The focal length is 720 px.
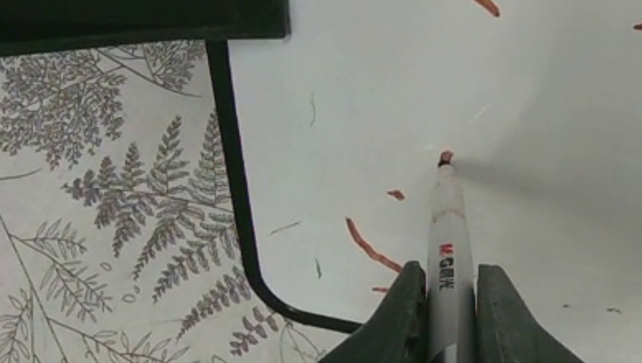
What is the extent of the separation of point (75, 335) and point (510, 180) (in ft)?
0.61

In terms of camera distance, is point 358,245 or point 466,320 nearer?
point 466,320

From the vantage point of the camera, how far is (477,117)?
0.18 metres

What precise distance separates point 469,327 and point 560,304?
9.6 centimetres

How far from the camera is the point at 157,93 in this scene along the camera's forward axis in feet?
1.05

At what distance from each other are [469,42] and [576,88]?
2.9cm

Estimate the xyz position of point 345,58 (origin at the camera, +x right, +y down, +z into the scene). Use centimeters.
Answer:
(0.7, -3.2, 19.1)

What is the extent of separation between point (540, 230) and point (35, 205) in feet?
0.70

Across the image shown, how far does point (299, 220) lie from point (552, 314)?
8.4cm

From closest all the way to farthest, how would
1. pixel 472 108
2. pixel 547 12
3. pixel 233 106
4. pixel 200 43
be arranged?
pixel 547 12 → pixel 472 108 → pixel 233 106 → pixel 200 43

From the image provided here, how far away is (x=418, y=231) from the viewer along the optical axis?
21.4 cm

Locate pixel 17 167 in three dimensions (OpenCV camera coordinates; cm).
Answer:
(-12.3, -0.6, 32.4)

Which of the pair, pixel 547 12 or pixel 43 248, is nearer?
pixel 547 12

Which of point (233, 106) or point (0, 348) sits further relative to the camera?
point (0, 348)

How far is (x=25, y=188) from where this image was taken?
0.32 m

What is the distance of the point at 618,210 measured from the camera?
0.18 metres

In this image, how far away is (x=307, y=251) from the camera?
0.773 feet

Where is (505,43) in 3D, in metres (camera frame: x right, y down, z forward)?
(0.045, -0.034, 0.171)

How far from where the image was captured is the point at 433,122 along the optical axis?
0.627 feet

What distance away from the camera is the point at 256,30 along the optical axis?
0.19 metres

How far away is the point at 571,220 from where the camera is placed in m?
0.19

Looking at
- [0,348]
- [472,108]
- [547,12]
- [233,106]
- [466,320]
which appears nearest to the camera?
[466,320]

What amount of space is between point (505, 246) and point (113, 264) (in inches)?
6.46
